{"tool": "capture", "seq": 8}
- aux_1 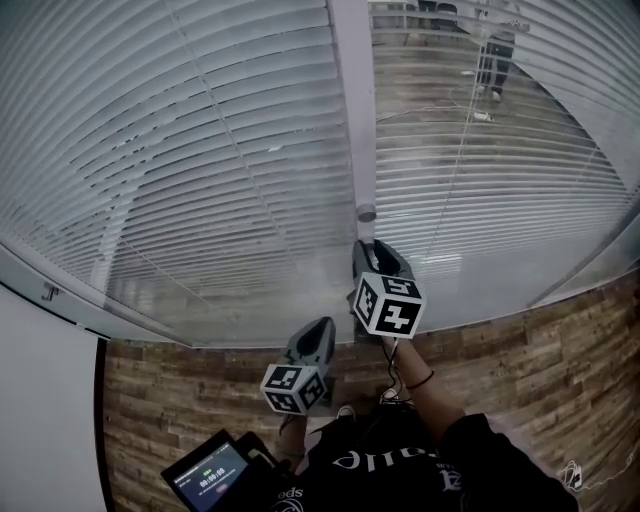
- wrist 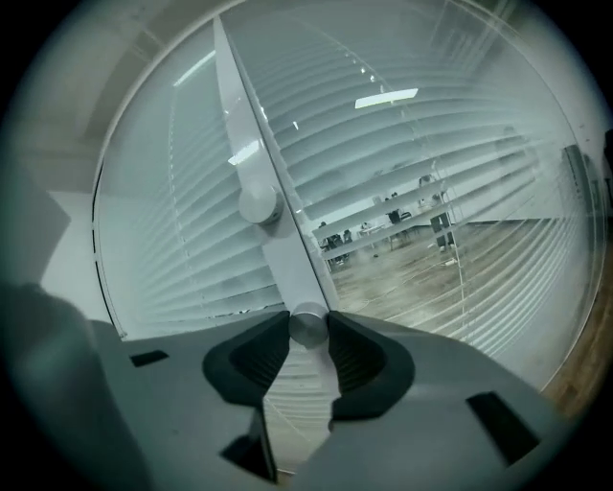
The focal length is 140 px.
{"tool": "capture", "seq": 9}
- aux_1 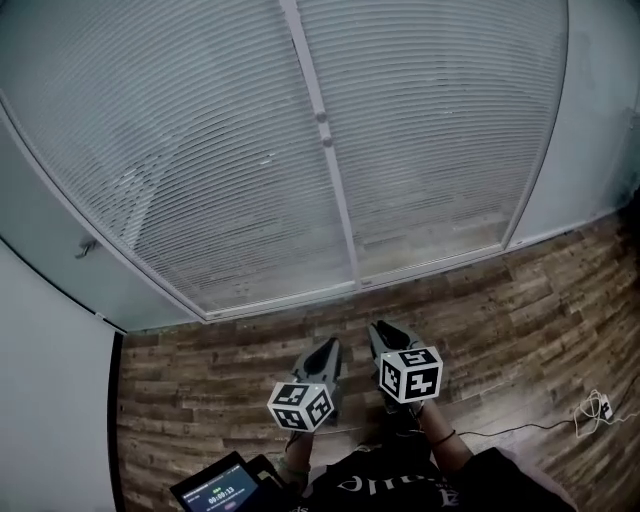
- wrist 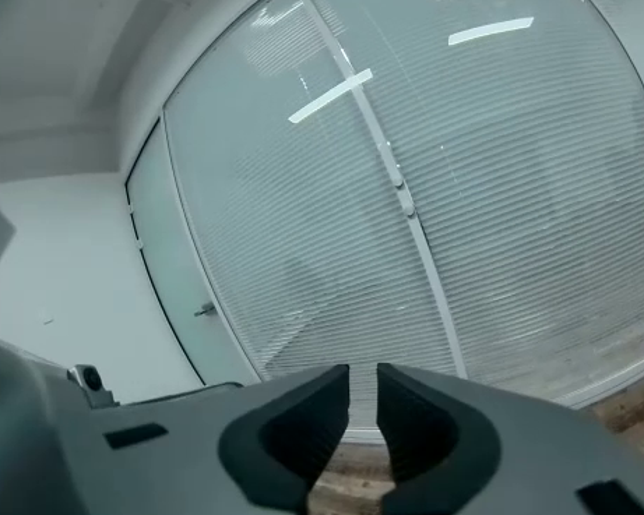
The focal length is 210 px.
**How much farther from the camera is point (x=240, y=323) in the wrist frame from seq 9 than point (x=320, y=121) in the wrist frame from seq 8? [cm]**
107.2cm

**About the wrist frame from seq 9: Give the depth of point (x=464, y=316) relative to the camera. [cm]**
62.4cm

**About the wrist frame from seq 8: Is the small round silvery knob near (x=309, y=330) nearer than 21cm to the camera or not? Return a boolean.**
True

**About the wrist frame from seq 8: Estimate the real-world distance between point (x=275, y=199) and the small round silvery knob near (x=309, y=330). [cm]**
10.2cm

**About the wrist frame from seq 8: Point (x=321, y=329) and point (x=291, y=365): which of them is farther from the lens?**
Point (x=291, y=365)

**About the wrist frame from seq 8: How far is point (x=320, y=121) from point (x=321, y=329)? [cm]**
19.4cm

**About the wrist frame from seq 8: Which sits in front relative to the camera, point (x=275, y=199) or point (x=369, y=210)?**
Point (x=275, y=199)

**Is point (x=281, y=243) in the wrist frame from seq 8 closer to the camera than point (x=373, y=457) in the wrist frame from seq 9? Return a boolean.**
True

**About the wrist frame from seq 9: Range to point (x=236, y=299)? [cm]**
115.6cm

